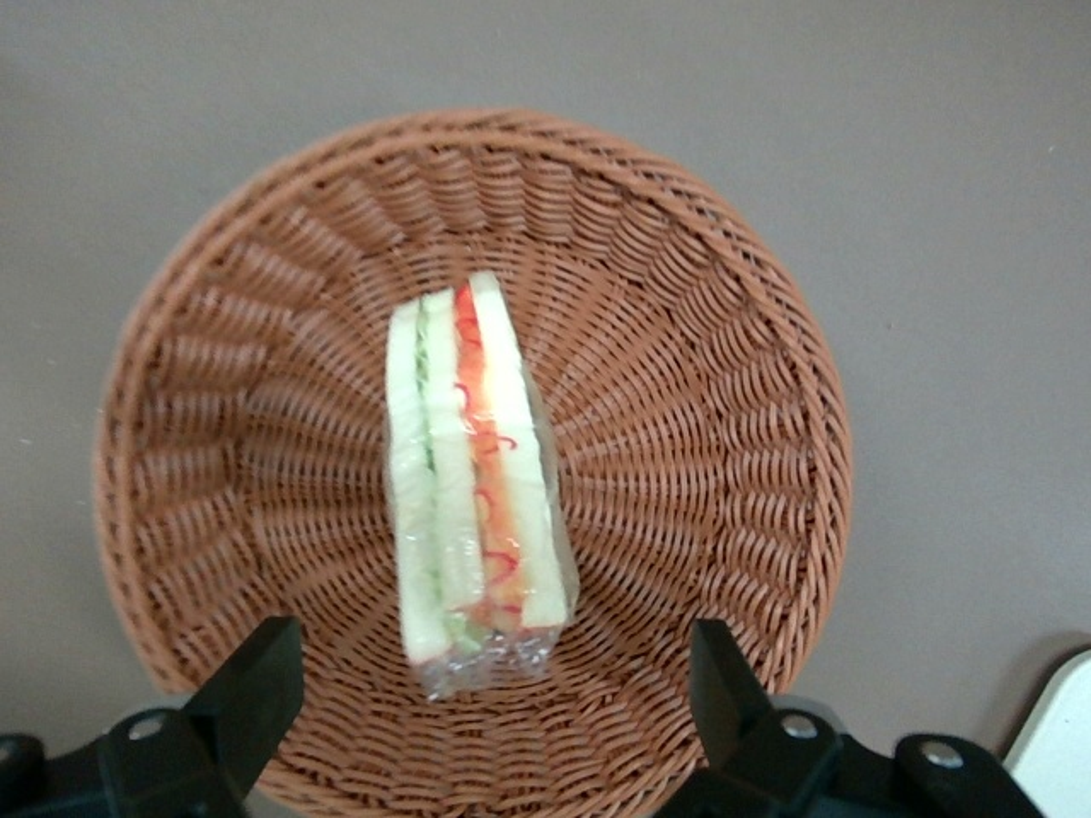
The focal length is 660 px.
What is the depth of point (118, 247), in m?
0.29
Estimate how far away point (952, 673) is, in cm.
32.8
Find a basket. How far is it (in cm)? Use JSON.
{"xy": [675, 350], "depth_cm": 29.3}
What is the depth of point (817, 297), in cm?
30.9
